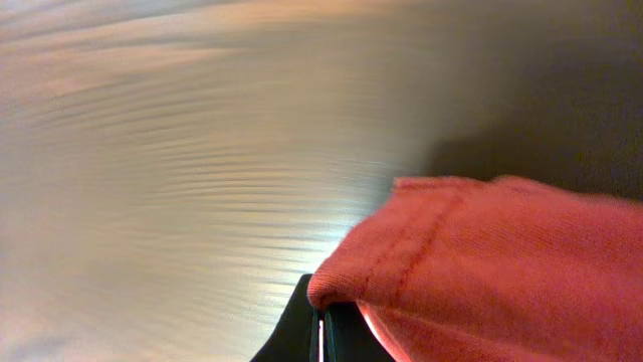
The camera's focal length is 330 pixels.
The z-distance from the camera to the surface at (339, 244) is 12.6 cm.
Relative to the camera, the surface at (449, 128) sits at a depth of 11.5 cm.
Taking the surface at (415, 181) as the reference, the surface at (186, 212) is farther away by 6.0 cm.
The surface at (431, 134) has a depth from the camera of 11.8 cm.
In the real scene, the surface at (449, 128) and the surface at (610, 53) are separated by 4.7 cm, point to point.
In this image, the depth of the surface at (489, 237) is roughly 11.0 cm.
The surface at (610, 53) sits 9.4 cm from the camera.
The distance from the surface at (431, 134) to the surface at (489, 237) is 4.1 cm.
